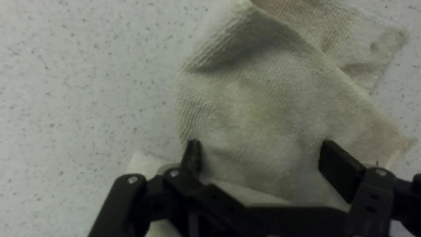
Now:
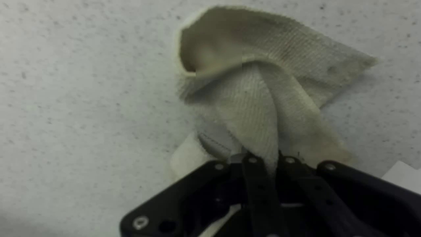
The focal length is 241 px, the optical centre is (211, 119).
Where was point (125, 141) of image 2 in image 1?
out of view
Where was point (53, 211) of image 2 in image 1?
out of view
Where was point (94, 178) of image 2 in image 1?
out of view
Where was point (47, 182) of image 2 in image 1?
out of view
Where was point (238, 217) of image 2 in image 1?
on the gripper
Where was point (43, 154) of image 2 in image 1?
out of view
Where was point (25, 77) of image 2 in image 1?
out of view
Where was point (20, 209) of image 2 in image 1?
out of view
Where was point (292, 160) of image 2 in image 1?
on the gripper
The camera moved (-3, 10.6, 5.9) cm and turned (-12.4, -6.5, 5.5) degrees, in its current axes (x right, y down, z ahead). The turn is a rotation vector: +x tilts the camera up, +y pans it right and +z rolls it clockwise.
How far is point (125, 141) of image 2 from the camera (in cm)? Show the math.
Match in image 1: out of view, so can't triangulate
Depth by eye ≈ 18.3 cm
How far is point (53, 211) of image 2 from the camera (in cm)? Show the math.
Match in image 1: out of view, so can't triangulate
Depth by eye ≈ 22.4 cm
